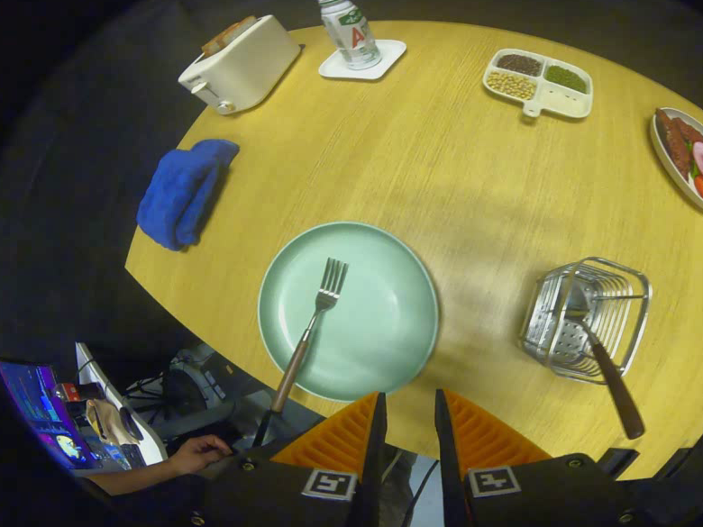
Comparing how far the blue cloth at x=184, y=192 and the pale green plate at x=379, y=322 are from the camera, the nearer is the pale green plate.
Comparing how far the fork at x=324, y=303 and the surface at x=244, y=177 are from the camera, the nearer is the fork at x=324, y=303.
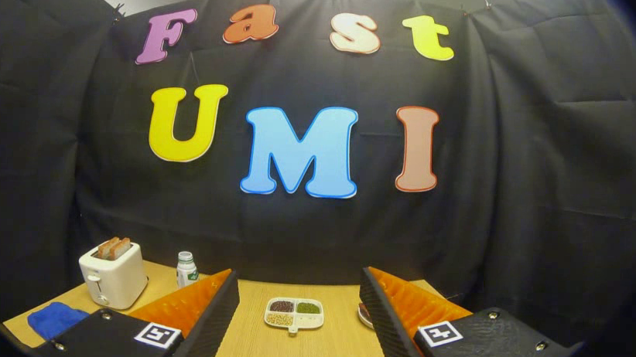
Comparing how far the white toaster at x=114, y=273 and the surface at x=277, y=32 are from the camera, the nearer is the white toaster at x=114, y=273.
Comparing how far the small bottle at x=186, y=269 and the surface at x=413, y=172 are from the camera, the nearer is the small bottle at x=186, y=269.
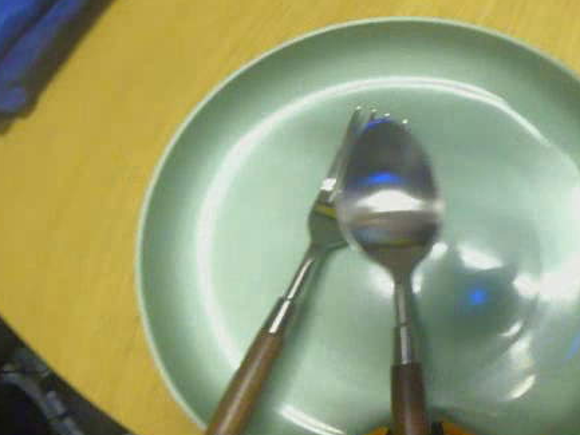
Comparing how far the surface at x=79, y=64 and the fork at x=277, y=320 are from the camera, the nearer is the fork at x=277, y=320.
